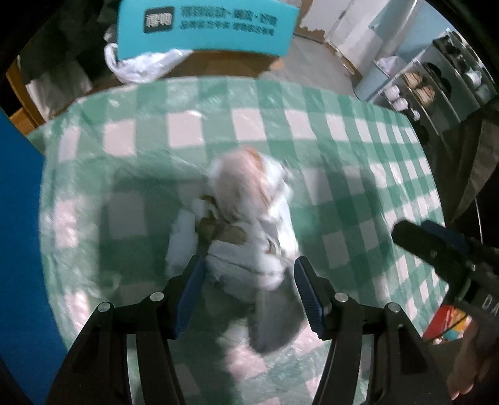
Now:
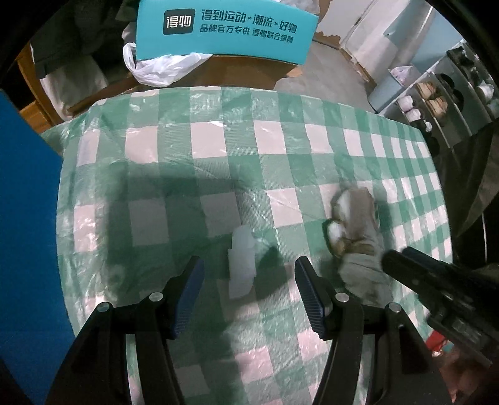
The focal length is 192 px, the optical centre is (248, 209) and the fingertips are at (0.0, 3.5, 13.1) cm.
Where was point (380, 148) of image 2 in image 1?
[365, 133]
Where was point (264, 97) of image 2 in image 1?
[242, 85]
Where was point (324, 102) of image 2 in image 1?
[304, 87]
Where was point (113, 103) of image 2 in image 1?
[93, 100]
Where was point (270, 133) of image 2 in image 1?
[249, 120]
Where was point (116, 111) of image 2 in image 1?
[95, 107]
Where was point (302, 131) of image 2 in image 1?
[282, 117]
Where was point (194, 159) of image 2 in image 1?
[172, 149]
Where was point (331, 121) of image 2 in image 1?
[312, 106]
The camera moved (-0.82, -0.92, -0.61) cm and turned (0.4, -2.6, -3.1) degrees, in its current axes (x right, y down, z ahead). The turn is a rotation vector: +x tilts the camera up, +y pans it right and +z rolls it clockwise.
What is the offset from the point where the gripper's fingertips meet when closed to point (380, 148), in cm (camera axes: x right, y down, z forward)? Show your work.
In image 1: (365, 133)
Lens distortion: too large to triangulate
Depth by eye ≈ 22.5 cm
Right of the camera ≈ 19.6 cm
Down from the camera ≈ -9.2 cm
Offset = (right, down, depth) - fingertips = (19.6, -9.2, 22.5) - (0.0, 3.5, 13.1) = (19.6, -12.7, 9.4) cm
Between the fingers? no
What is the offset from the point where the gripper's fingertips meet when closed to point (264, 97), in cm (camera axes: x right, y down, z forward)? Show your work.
In image 1: (242, 85)
Lens distortion: too large to triangulate
Depth by eye ≈ 17.3 cm
Right of the camera ≈ 1.7 cm
Down from the camera ≈ -11.7 cm
Offset = (right, down, depth) - fingertips = (1.7, -11.7, 17.3) - (0.0, 3.5, 13.1) = (1.7, -15.2, 4.2) cm
Between the fingers? no
